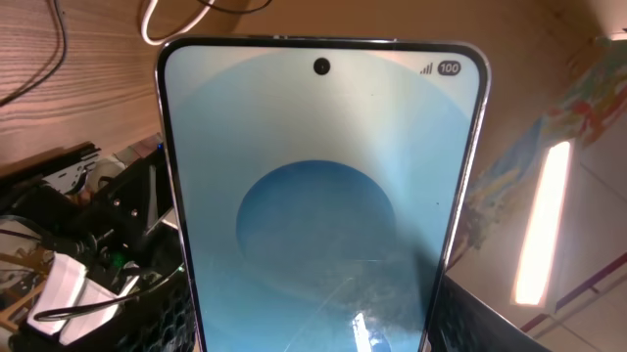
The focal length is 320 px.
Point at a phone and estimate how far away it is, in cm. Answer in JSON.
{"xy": [320, 126], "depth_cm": 7.2}
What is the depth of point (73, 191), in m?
0.55
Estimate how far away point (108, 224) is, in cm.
44.6
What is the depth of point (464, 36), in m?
0.77
